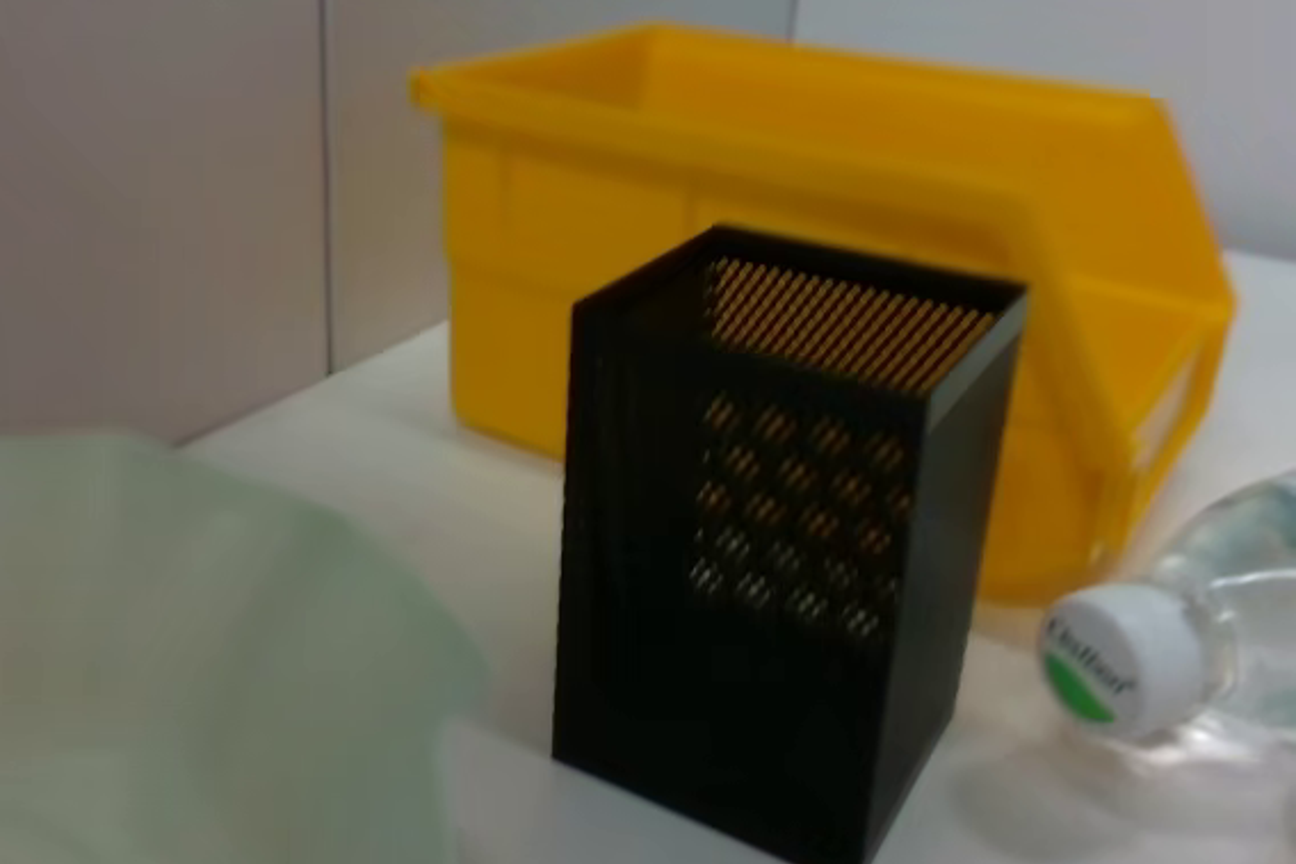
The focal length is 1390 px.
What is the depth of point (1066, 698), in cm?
30.4
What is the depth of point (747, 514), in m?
0.26
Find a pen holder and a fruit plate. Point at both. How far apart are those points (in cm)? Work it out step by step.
Pen holder: pixel (786, 536), depth ≈ 25.7 cm
Fruit plate: pixel (110, 671), depth ≈ 30.0 cm
Gap across the image ≈ 14.2 cm
Depth gap = 30.0 - 25.7 = 4.3 cm
Distance = √(gap across the image² + depth gap²) = √(14.2² + 4.3²) = 14.8 cm
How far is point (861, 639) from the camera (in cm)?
25.6
